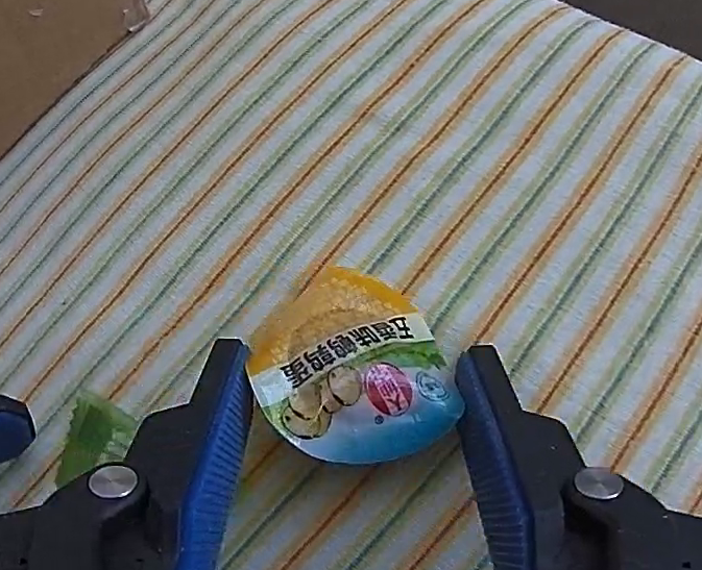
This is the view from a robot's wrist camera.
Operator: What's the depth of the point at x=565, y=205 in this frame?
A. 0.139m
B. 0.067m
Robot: A
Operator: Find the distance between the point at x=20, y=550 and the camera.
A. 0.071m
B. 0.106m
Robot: A
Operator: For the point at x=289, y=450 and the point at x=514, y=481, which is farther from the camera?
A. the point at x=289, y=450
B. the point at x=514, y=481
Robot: A
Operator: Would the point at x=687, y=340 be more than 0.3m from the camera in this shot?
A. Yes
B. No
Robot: B
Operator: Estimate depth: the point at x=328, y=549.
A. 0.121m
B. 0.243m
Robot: A
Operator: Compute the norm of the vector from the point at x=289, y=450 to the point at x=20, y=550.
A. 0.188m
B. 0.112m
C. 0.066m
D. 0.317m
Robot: C
